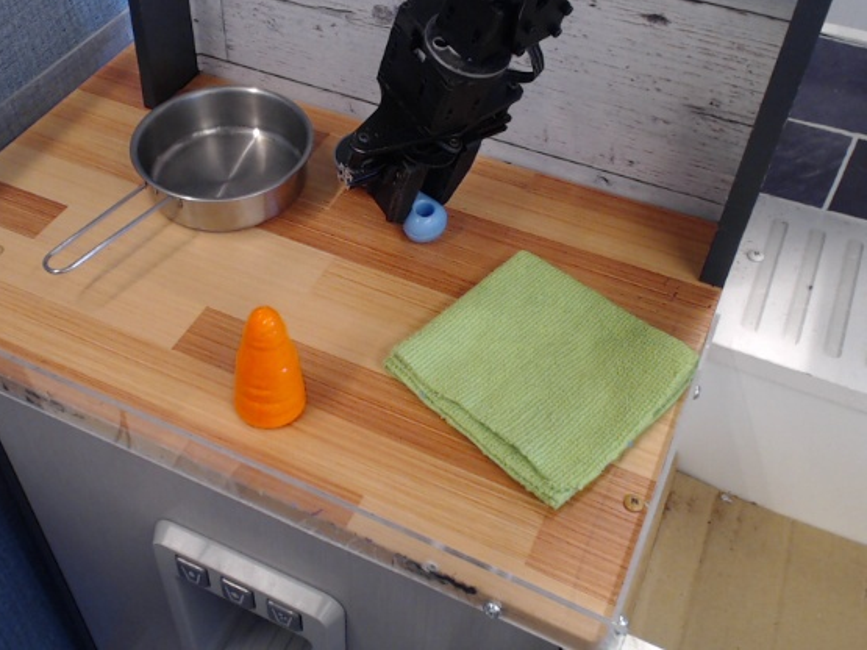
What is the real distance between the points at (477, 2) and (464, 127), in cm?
7.5
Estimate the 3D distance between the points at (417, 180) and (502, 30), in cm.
9.3
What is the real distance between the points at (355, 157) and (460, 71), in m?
0.064
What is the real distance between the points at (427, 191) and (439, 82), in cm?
9.6
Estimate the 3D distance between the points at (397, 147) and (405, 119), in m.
0.017
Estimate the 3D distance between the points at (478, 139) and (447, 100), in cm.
5.1
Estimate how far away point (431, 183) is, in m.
0.499
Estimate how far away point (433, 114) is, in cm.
43.1
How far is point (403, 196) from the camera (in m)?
0.464
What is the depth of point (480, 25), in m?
0.390
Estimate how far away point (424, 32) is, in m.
0.414
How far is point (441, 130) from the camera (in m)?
0.439
